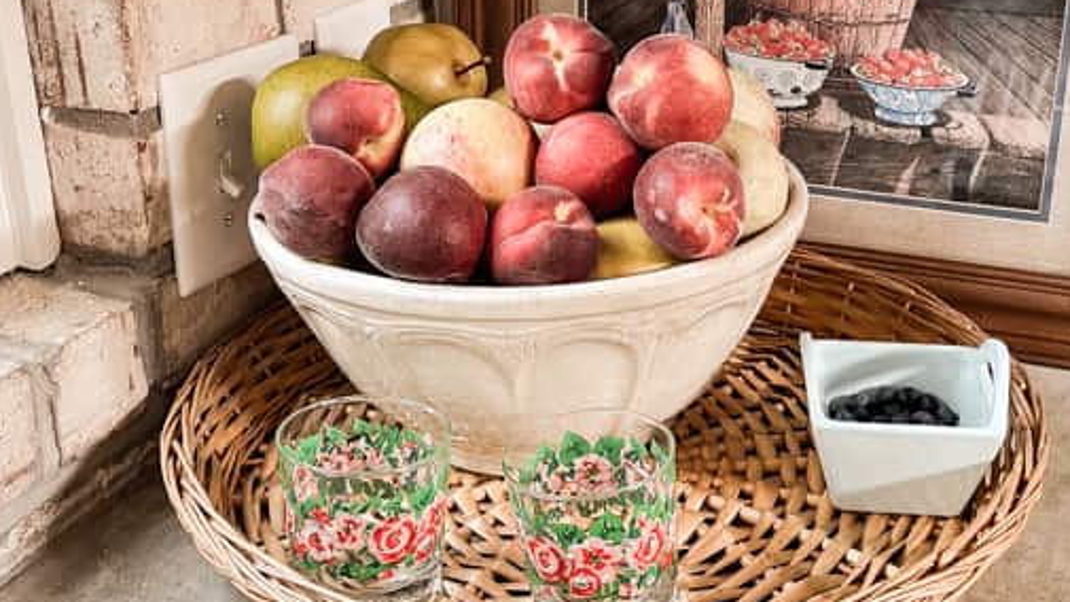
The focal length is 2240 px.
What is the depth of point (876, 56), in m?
1.336
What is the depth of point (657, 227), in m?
1.093
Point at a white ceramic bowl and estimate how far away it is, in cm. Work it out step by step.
Pixel: (537, 335)
Edges: (329, 348), (753, 319)
Apparent span = √((753 - 329)² + (348 - 319)²) = 425 px
Actual span ≈ 20.9 cm
Distance = focal length · actual span / apparent span = 2240 · 20.9 / 425 = 110.2 cm
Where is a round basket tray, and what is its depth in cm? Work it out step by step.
Pixel: (734, 524)
Edges: (193, 537), (1032, 505)
Apparent span = √((1032 - 193)² + (537 - 505)²) = 840 px
Actual span ≈ 41.6 cm
Distance = focal length · actual span / apparent span = 2240 · 41.6 / 840 = 110.9 cm
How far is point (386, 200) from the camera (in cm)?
108.3
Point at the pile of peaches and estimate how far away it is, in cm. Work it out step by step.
Pixel: (539, 168)
Edges: (259, 198), (776, 143)
Apparent span = √((776 - 259)² + (198 - 143)²) = 520 px
Actual span ≈ 26.1 cm
Distance = focal length · actual span / apparent span = 2240 · 26.1 / 520 = 112.4 cm
